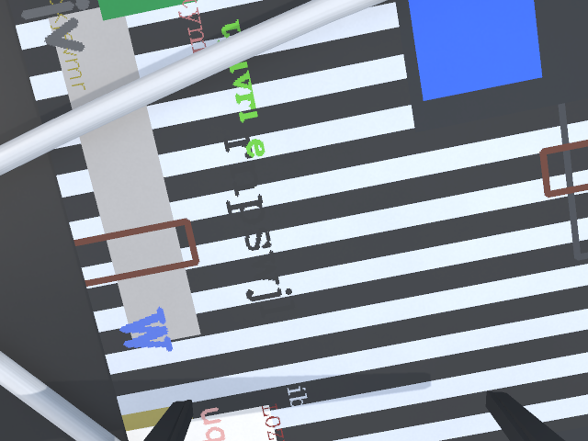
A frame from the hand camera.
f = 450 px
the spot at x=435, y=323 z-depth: 131 millimeters
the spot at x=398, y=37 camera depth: 119 millimeters
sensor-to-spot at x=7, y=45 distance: 120 millimeters
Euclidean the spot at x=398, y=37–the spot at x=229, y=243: 72 millimeters
